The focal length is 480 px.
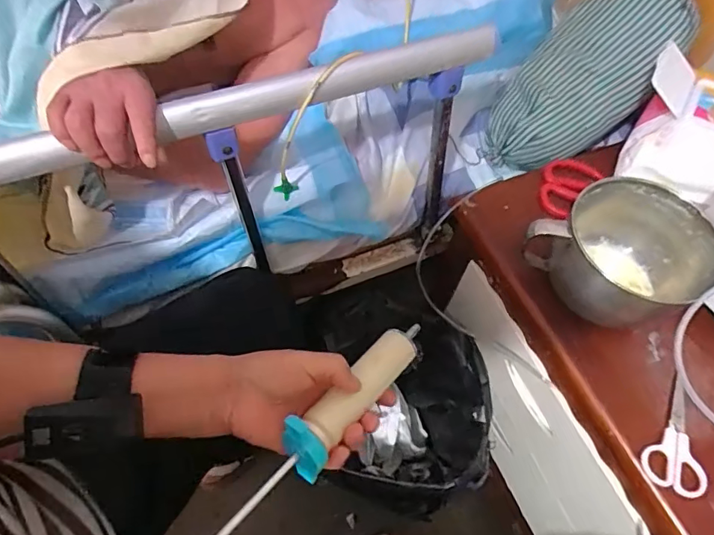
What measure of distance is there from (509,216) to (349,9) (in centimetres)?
38.5

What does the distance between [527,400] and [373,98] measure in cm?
46.0

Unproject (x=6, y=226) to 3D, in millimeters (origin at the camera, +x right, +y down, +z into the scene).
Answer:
(-420, -49, 553)

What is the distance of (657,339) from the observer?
1.727 feet

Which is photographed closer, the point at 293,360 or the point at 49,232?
the point at 293,360

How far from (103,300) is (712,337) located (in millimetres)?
654

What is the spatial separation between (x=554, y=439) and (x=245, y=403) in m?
0.502

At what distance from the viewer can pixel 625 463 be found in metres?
0.474

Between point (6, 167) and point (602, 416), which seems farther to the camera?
point (602, 416)

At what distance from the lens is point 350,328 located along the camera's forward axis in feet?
2.422

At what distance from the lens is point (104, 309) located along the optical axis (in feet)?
1.835

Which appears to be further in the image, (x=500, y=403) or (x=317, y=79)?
(x=500, y=403)

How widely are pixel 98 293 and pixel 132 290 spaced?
0.118 ft

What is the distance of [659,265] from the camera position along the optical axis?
0.548m

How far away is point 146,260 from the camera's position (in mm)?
528

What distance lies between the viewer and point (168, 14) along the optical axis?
46.8cm

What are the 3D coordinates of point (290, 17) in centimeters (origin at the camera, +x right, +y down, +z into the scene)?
(-9.1, -34.2, 64.1)

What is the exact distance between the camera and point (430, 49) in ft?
1.575

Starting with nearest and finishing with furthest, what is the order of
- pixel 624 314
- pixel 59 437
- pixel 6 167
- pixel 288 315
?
pixel 59 437 < pixel 6 167 < pixel 624 314 < pixel 288 315

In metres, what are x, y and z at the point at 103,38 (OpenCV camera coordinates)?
(-0.223, -0.202, 0.406)

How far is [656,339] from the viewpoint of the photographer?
52.7 centimetres

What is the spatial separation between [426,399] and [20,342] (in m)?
0.577

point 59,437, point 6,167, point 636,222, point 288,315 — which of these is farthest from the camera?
point 288,315
